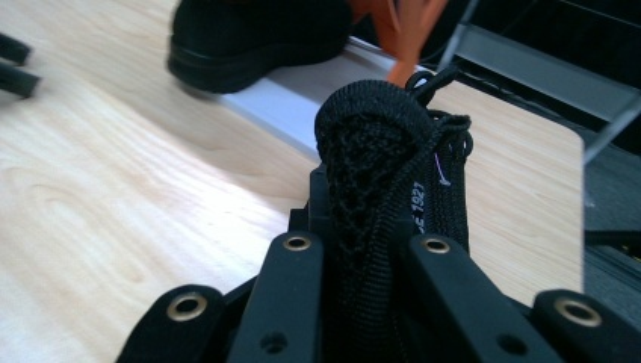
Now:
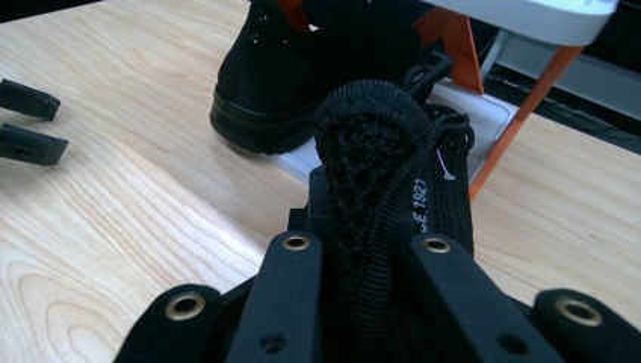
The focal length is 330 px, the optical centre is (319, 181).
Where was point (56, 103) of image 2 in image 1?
[29, 49]
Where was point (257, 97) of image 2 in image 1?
[202, 42]
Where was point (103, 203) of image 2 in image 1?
[74, 124]
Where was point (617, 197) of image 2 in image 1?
[498, 137]
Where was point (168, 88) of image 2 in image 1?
[132, 45]
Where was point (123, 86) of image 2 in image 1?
[92, 42]
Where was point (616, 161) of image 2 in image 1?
[506, 113]
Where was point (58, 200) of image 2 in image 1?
[34, 121]
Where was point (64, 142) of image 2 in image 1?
[37, 78]
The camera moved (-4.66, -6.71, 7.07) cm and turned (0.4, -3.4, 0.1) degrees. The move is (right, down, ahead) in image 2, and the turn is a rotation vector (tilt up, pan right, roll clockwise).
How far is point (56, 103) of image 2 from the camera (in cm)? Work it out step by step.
Match in image 1: (29, 49)
Lens distortion: small
Without the rotation = (29, 49) rotated by (-0.4, 3.4, -0.1) degrees = (63, 58)
Parallax in y = 58 - 103 = -45 px
Pixels from centre = 58 - 181 = -123 px
Depth = (focal length * move down - pixels from centre * move ahead) / parallax = (330 * (-6.71) - (-123) * 7.07) / (-45) = (-2214.3 - (-869.61)) / (-45) = -1344.69 / (-45) = 29.9 cm
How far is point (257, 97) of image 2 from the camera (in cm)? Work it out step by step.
Match in image 1: (202, 42)
Lens distortion: small
Without the rotation = (202, 42) rotated by (-0.4, 3.4, -0.1) degrees = (224, 47)
Parallax in y = 47 - 97 = -50 px
Pixels from centre = 47 - 181 = -134 px
Depth = (focal length * move down - pixels from centre * move ahead) / parallax = (330 * (-6.71) - (-134) * 7.07) / (-50) = (-2214.3 - (-947.38)) / (-50) = -1266.92 / (-50) = 25.3 cm
